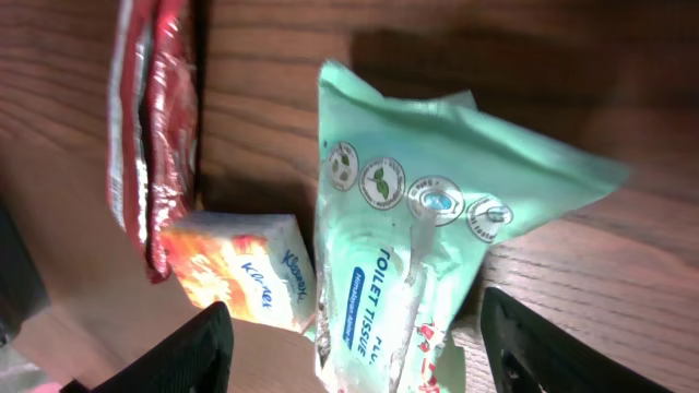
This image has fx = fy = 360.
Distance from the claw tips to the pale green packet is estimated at 4.7 cm.
